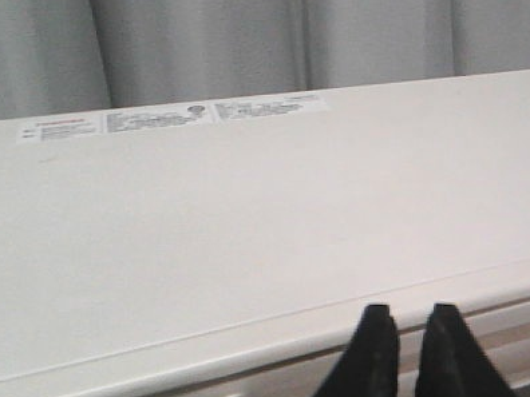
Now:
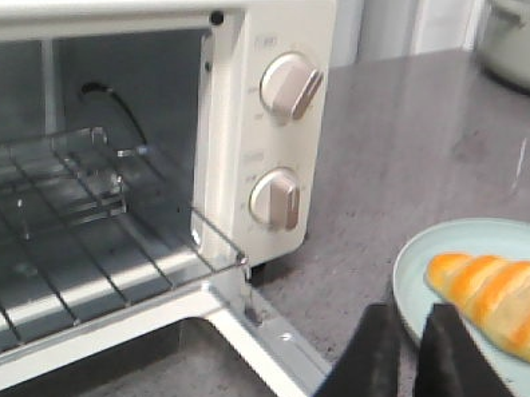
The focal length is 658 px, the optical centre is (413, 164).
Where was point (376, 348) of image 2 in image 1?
on the gripper
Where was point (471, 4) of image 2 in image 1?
out of view
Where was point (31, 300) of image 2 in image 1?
out of view
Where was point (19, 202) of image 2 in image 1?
hidden
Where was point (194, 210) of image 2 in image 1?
out of view
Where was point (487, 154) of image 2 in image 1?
out of view
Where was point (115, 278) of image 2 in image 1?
out of view
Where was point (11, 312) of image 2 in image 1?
out of view
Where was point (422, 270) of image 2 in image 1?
out of view
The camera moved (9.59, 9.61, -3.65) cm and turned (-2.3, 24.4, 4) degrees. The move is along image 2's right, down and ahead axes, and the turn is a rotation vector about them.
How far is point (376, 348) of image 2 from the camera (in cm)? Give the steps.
In image 1: it moves with the camera, so can't triangulate
Estimated depth ≈ 9.3 cm
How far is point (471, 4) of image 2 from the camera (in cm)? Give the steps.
In image 1: out of view, so can't triangulate
Estimated depth ≈ 107.0 cm
